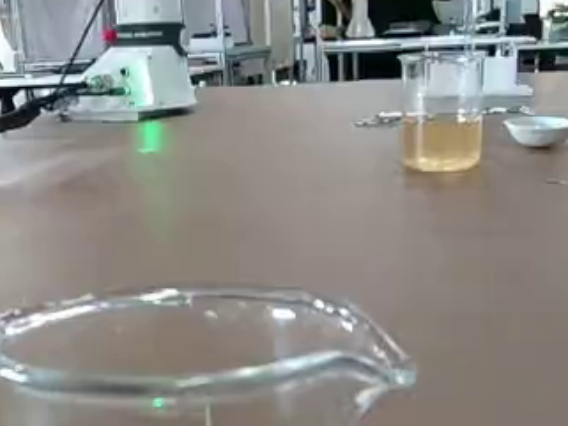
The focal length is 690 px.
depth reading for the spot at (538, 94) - 120.7 cm
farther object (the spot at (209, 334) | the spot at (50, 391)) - the spot at (209, 334)
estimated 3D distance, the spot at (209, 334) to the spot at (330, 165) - 53.3 cm
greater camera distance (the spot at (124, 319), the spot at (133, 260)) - the spot at (133, 260)
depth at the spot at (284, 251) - 40.6 cm
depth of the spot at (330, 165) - 67.1 cm
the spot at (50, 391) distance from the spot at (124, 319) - 4.6 cm
